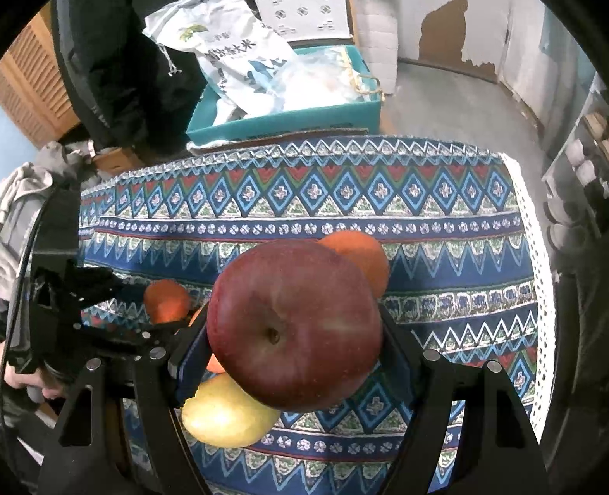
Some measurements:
By how much does the camera's distance to the pear near (223, 414) exceed its distance to the red apple near (295, 324)? Answer: around 5.3 cm
distance the tablecloth near (439, 242) and the spot at pixel (472, 212) Answer: around 5.6 cm
The tablecloth near (439, 242) is how far from the camera? Answer: around 21.0 cm
Work out how far the spot at pixel (381, 94) is from the camera's viewpoint. Answer: around 33.1 cm
Please tell me the depth of the spot at pixel (472, 212) as seen from the camera. Answer: around 20.9 cm
